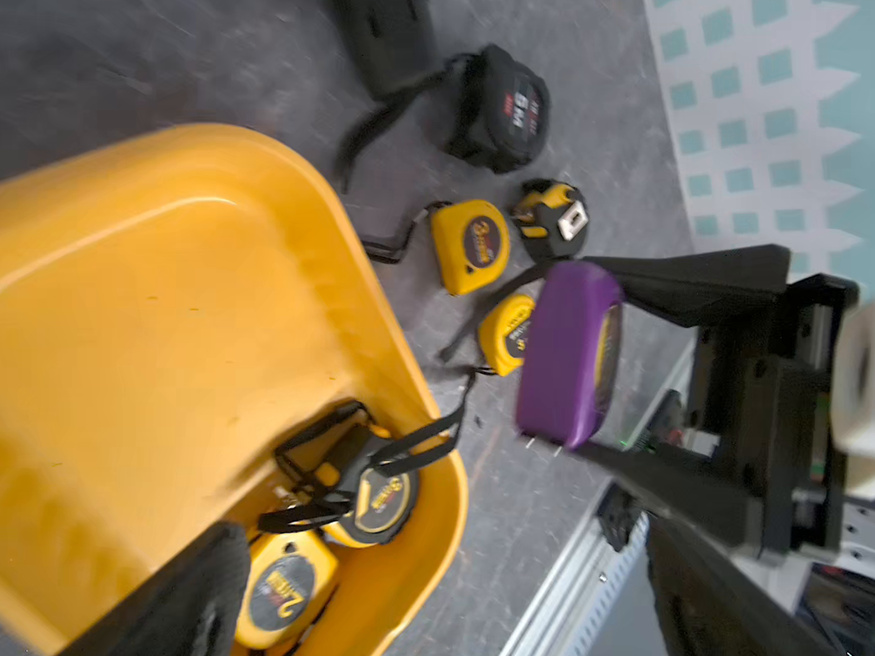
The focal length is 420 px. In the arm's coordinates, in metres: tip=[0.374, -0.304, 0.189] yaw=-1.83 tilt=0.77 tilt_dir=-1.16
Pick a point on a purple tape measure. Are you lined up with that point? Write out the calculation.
Purple tape measure: at (572, 355)
Spot straight below the gripper: (249, 406)
Offset right in the image ≈ 0.092 m
Offset up in the image ≈ 0.033 m
Image right, in the arm's axes = (cos(yaw), sin(yaw)) = (cos(-1.83), sin(-1.83)) = (-0.256, -0.967)
Image up, in the arm's axes = (-sin(yaw), cos(yaw)) = (0.967, -0.256)
Move = offset right × image right + offset up × image up = 0.092 × (-0.256, -0.967) + 0.033 × (0.967, -0.256) = (0.008, -0.097) m
Target = tip + move = (0.374, -0.304) + (0.008, -0.097) = (0.382, -0.401) m
Distance to move = √(0.008² + (-0.097)²) = 0.097 m
Lined up (within 0.02 m)? 0.097 ≥ 0.02, so no
